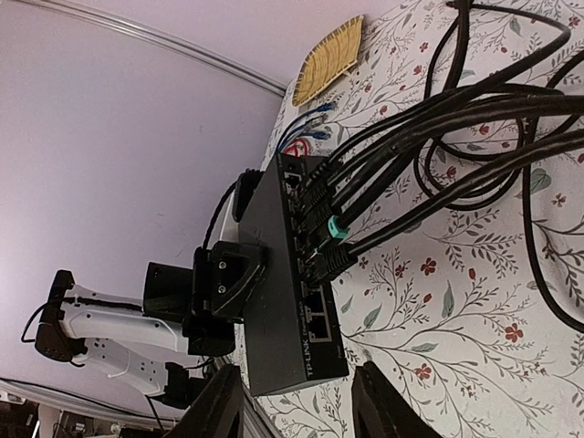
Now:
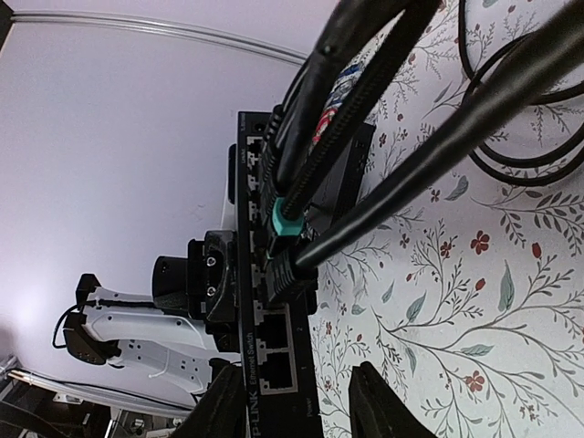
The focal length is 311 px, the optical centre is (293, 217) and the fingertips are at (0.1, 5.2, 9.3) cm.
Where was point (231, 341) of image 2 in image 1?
[204, 344]
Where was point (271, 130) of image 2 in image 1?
[317, 172]
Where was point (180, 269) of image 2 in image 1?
[172, 275]
